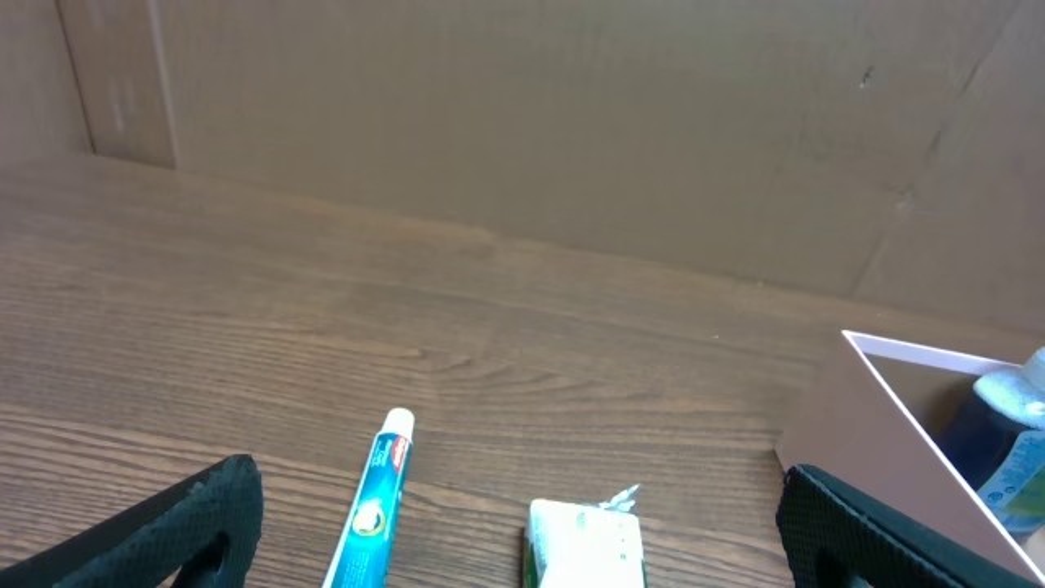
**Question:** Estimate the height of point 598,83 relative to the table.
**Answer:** 180 mm

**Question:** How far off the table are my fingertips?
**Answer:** 171 mm

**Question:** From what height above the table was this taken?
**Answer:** 247 mm

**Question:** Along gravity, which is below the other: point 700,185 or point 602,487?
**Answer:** point 602,487

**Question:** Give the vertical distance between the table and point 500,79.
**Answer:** 165 mm

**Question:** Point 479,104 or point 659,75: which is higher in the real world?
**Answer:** point 659,75

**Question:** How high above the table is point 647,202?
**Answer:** 69 mm

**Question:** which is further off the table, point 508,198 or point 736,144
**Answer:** point 736,144

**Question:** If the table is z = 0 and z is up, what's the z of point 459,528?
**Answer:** 0 mm

